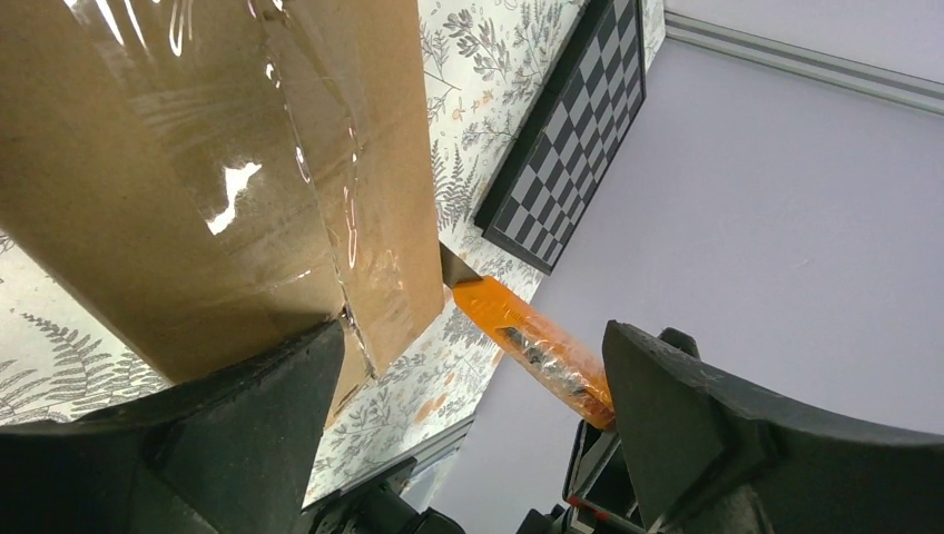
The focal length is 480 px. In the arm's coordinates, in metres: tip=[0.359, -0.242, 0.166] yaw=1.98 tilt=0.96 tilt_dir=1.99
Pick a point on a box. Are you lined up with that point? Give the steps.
Box: at (217, 178)
Spot straight below the gripper: (388, 285)
Gap right in the picture ≈ -0.035 m
Gap up in the picture ≈ 0.067 m
Picture right, in the arm's axes = (cos(yaw), sin(yaw)) = (cos(1.98), sin(1.98)) = (-0.398, 0.917)
Picture up, in the arm's axes = (-sin(yaw), cos(yaw)) = (-0.917, -0.398)
Move = gap right × picture right + gap up × picture up = -0.035 × (-0.398, 0.917) + 0.067 × (-0.917, -0.398) = (-0.048, -0.059) m
Target = tip + move = (0.359, -0.242) + (-0.048, -0.059) = (0.311, -0.301) m
Distance to move = √((-0.048)² + (-0.059)²) = 0.076 m
Lined up (within 0.02 m)? 0.076 ≥ 0.02, so no
